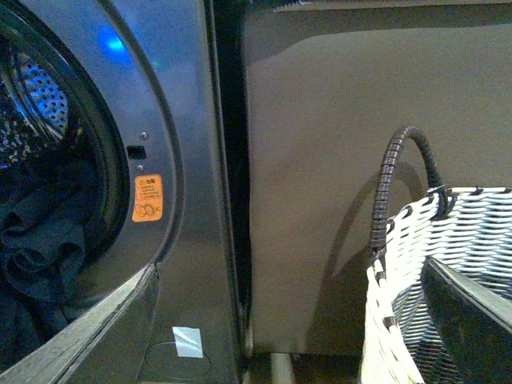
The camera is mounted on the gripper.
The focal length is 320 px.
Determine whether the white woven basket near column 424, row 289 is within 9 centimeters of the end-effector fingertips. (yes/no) Yes.
